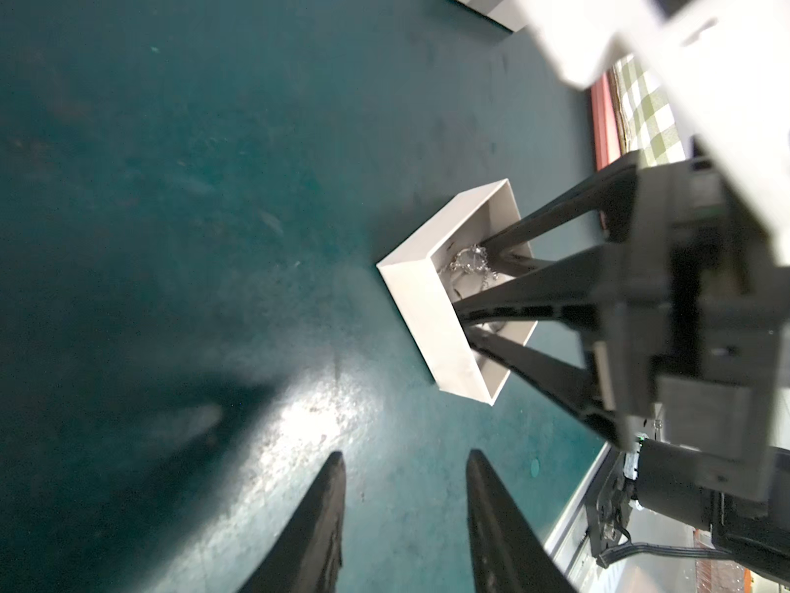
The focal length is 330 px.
Relative to where the hand is now, is the small box at (457,217) left or right?
Right.

